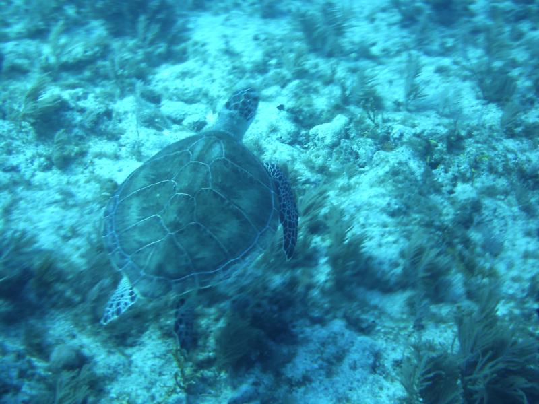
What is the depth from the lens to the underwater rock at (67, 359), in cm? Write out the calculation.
Edge pixels: (49, 357), (86, 357)
Real size parallel to the image plane ~ 30.4 cm
Size in pixels = 86 - 49 = 37 px
Focal length ~ 290 px
Distance = focal length * real size / size in pixels = 290 * 30.4 / 37 = 238.3 cm
